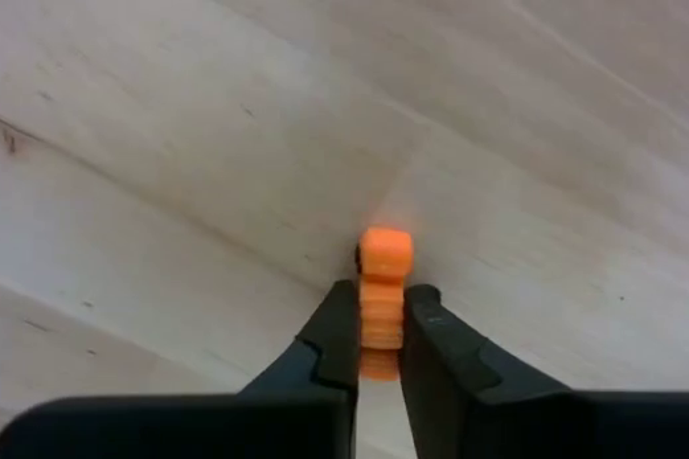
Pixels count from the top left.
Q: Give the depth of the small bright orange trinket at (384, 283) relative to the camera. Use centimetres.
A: 10.0 centimetres.
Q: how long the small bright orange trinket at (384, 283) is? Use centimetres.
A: 3.5 centimetres.
